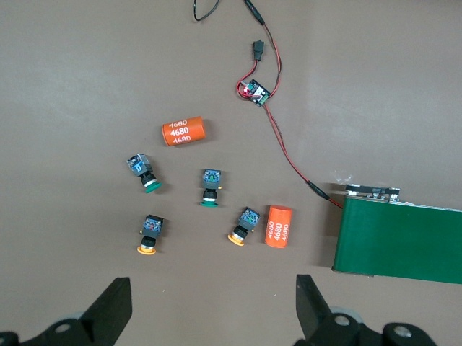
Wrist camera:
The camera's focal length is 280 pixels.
How long is the orange cylinder @ column 188, row 130 physically, in metres?

0.083 m

Looking at this photo, what's the depth of the orange cylinder @ column 188, row 130, in metres?

0.550 m

Tell me the width of the orange cylinder @ column 188, row 130 in the real world. Give it in metres.

0.044 m

